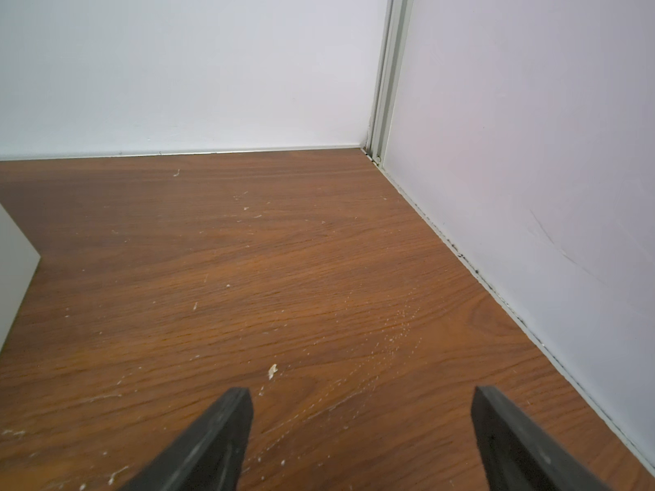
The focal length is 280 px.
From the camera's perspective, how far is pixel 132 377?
205mm

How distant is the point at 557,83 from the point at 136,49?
1.668 ft

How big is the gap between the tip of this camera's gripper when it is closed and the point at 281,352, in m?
0.14

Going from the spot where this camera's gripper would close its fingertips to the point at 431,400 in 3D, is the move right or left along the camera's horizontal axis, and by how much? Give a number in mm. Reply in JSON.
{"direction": "right", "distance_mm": 69}

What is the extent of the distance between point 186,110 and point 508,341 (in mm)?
520

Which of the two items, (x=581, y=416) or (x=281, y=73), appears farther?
(x=281, y=73)

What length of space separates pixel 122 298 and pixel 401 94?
0.47 meters

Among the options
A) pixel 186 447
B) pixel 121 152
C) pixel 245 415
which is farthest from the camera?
pixel 121 152

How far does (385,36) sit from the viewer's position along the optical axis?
0.46 meters

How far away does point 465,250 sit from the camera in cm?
35.3

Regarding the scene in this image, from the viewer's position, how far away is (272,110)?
1.598ft

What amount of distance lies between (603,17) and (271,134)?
44.4cm

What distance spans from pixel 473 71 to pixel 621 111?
175 mm

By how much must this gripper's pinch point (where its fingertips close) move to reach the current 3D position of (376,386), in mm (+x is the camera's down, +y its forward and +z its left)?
(48, 110, -28)

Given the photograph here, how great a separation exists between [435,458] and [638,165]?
0.25 meters

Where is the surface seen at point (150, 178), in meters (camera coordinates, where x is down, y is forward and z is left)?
(-0.091, 0.425, 0.256)

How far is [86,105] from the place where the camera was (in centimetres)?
41.2

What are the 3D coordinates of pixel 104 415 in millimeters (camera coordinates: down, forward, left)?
(101, 186, 140)

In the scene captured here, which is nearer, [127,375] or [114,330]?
[127,375]

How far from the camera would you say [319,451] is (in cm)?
17.2

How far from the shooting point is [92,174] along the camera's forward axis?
0.42 m

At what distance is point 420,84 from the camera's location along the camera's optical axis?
1.381 ft

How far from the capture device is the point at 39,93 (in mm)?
394

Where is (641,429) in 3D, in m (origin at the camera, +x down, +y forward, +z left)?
(0.134, 0.189, -0.243)

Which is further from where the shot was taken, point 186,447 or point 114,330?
point 114,330

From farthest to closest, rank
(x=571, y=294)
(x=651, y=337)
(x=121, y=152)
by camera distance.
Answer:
(x=121, y=152), (x=571, y=294), (x=651, y=337)

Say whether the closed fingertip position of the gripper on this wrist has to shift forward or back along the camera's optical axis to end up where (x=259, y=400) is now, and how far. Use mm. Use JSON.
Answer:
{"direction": "forward", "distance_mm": 100}
